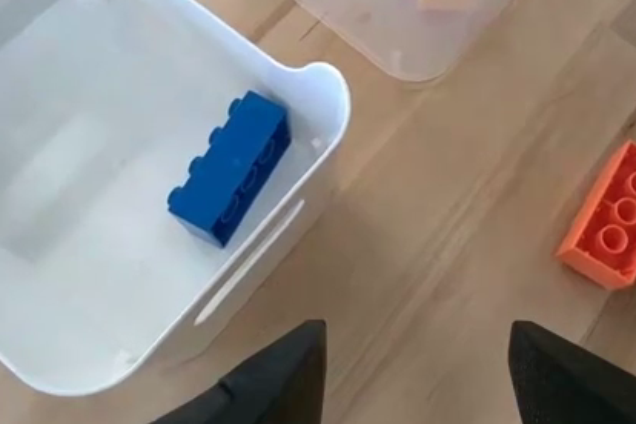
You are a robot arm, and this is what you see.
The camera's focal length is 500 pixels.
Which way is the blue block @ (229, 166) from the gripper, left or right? Left.
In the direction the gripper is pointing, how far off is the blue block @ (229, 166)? 4.5in.
